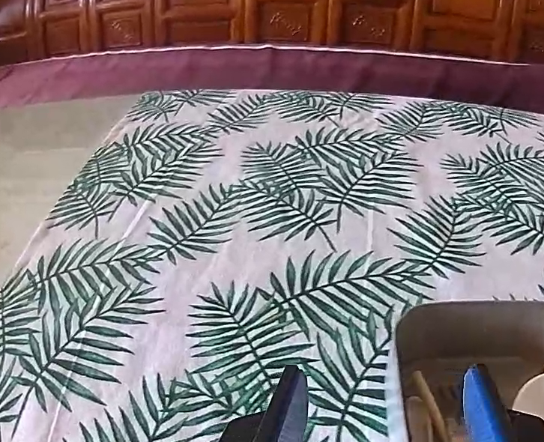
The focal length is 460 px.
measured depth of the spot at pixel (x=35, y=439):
23.8 centimeters
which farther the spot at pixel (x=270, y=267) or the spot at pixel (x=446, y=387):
the spot at pixel (x=270, y=267)
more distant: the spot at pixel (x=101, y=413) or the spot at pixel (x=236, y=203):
the spot at pixel (x=236, y=203)
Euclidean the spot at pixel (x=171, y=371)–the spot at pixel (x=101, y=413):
5.4 centimeters
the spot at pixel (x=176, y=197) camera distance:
42.3 centimeters
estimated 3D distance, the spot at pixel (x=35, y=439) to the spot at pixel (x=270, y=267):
21.0 centimeters
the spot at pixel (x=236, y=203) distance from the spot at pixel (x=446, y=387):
24.2 centimeters
